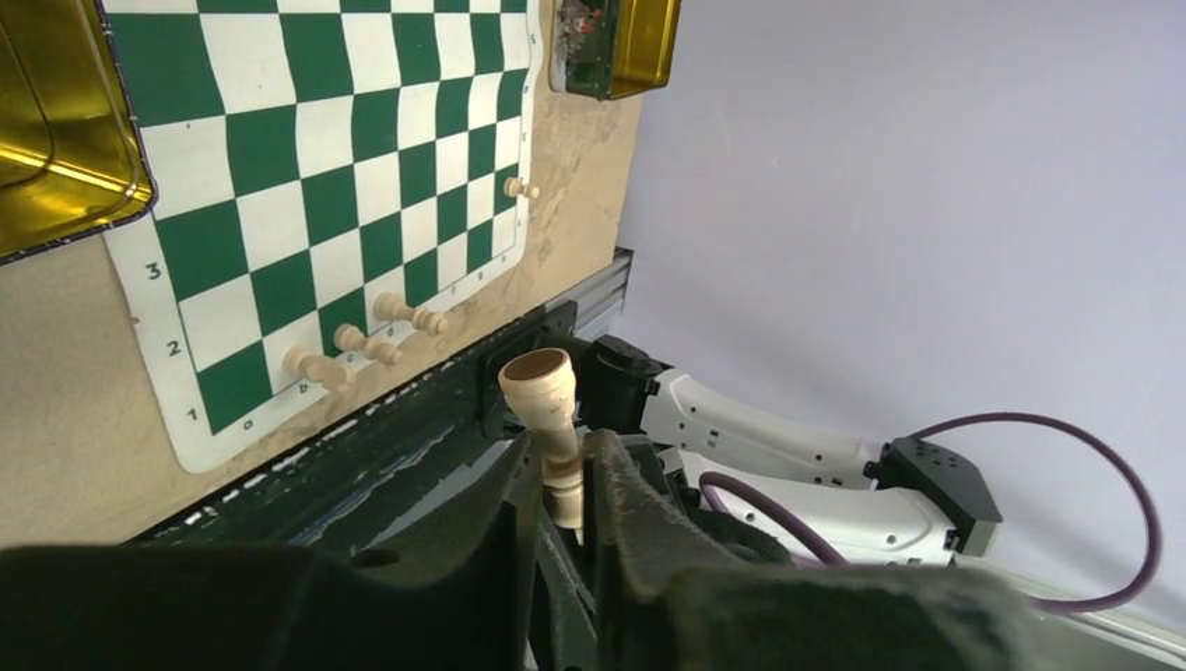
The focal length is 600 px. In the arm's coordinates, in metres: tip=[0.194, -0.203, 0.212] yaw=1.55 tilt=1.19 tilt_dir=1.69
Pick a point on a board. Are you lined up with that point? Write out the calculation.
Board: at (332, 112)
Where the gripper would land if lowered vertically: (35, 267)
Error right in the image ≈ 0.144 m
Error up in the image ≈ 0.008 m
Image right, in the arm's axes = (cos(yaw), sin(yaw)) = (cos(1.55), sin(1.55)) = (0.021, 1.000)
Image up, in the arm's axes = (-sin(yaw), cos(yaw)) = (-1.000, 0.021)
Move = error right · image right + error up · image up = 0.144 · (0.021, 1.000) + 0.008 · (-1.000, 0.021) = (-0.005, 0.144) m
Target = tip + move = (0.194, -0.203) + (-0.005, 0.144) = (0.189, -0.059) m
Distance to move = √((-0.005)² + 0.144²) = 0.144 m
Lined up (within 0.02 m)? 0.144 ≥ 0.02, so no
